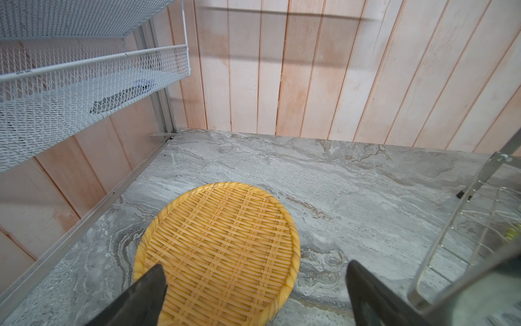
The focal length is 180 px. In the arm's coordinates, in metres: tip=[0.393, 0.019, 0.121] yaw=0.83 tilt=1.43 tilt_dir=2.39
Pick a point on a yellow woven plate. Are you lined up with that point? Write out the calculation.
Yellow woven plate: pixel (217, 247)
Going straight down, the gripper lands: below the image
Offset right in the image ≈ -0.040 m
Offset up in the image ≈ 0.080 m
Image right, in the arm's axes = (cos(yaw), sin(yaw)) = (cos(0.83), sin(0.83)) = (0.675, 0.738)
Image up, in the arm's axes = (-sin(yaw), cos(yaw)) = (-0.738, 0.675)
Move = offset right * image right + offset up * image up = -0.040 * (0.675, 0.738) + 0.080 * (-0.738, 0.675) = (-0.086, 0.024) m
Goal = tip + move = (0.393, 0.019) + (-0.086, 0.024) = (0.307, 0.043) m
Distance to move = sqrt((-0.086)^2 + 0.024^2) = 0.089 m
Lined up (within 0.02 m)? 0.089 >= 0.02, so no
